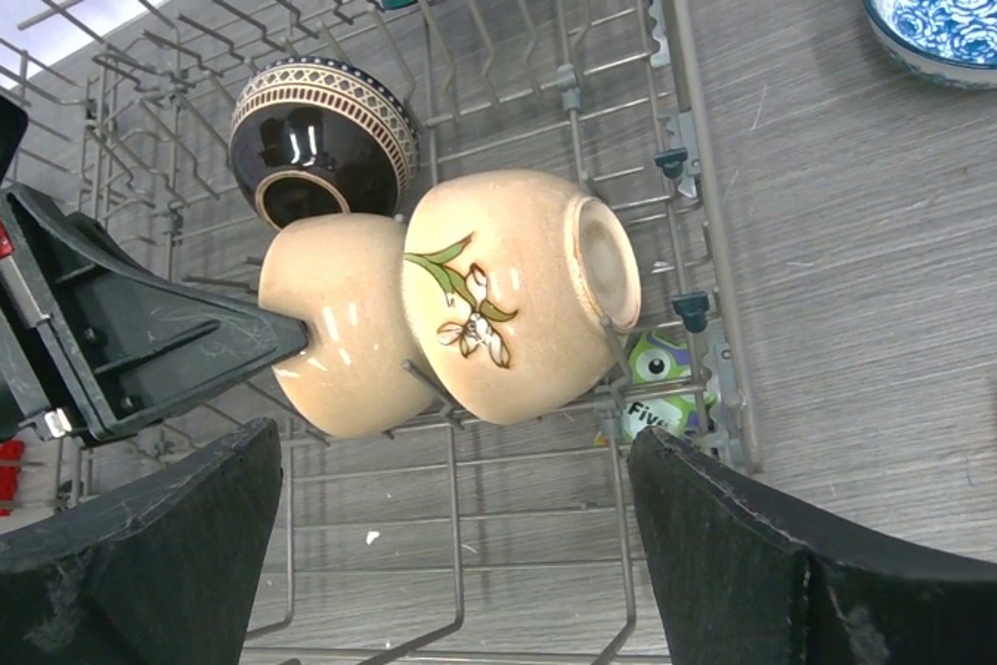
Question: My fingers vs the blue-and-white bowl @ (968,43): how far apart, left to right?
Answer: Right 25.0 centimeters.

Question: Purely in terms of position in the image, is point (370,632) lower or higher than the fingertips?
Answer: Lower.

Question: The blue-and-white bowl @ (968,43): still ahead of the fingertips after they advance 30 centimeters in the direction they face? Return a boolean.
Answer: False

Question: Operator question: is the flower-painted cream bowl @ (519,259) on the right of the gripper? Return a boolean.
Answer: True

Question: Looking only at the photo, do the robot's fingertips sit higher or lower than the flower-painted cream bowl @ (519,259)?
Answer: Lower.

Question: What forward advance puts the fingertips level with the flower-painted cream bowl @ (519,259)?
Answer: 10.3 centimeters.

